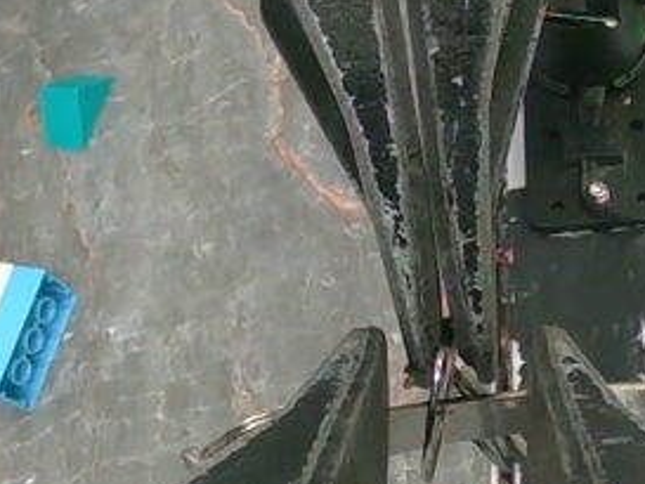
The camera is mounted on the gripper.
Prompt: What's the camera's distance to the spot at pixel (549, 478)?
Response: Approx. 11.5cm

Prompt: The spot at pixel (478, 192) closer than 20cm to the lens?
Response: Yep

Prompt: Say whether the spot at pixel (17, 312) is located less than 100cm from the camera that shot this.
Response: Yep

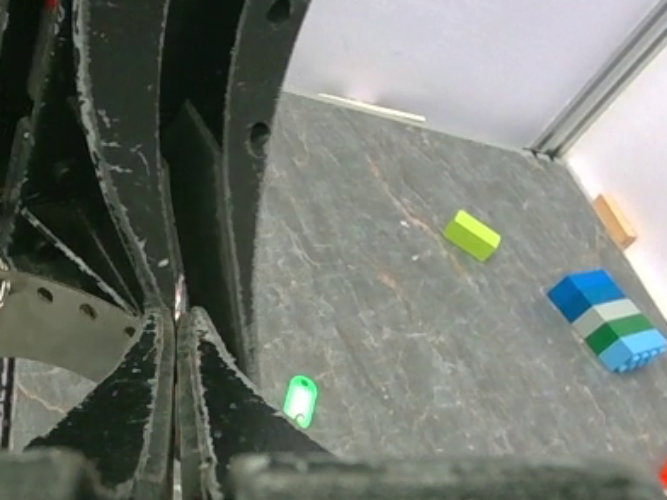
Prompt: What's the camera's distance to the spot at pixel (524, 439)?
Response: Approx. 65.0cm

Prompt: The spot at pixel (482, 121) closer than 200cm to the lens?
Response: Yep

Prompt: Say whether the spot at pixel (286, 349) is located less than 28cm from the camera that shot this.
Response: Nope

